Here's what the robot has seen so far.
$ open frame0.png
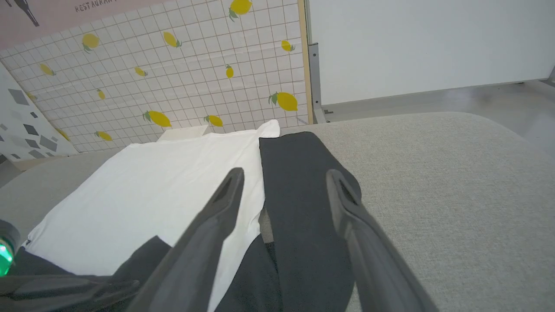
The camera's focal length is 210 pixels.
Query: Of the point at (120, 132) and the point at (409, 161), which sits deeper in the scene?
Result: the point at (120, 132)
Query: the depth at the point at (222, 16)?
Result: 73 cm
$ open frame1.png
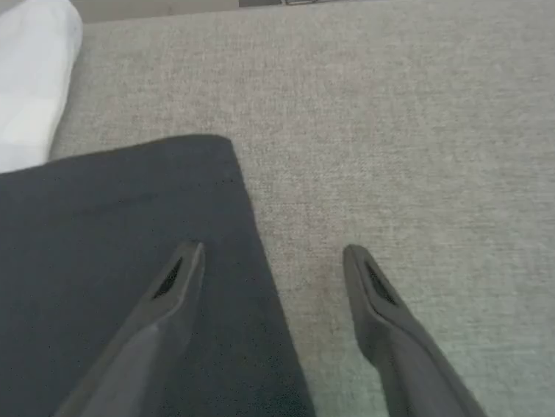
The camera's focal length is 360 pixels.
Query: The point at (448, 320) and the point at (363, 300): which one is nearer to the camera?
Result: the point at (363, 300)
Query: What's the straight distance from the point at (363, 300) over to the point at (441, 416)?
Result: 3 cm
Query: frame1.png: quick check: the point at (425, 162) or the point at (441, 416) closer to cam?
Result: the point at (441, 416)
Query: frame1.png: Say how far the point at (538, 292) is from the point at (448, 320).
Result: 3 cm
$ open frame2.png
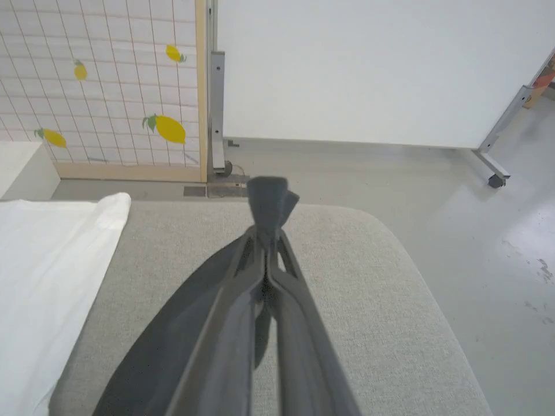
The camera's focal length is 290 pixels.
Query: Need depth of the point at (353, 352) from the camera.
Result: 30 cm
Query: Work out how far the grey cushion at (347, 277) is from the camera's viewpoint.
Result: 37 cm
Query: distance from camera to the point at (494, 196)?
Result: 119 cm
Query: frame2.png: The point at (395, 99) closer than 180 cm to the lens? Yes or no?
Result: yes
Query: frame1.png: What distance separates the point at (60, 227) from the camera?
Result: 13 cm
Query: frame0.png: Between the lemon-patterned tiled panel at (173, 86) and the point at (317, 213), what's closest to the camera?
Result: the point at (317, 213)
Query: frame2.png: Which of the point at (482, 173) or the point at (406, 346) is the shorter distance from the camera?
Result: the point at (406, 346)
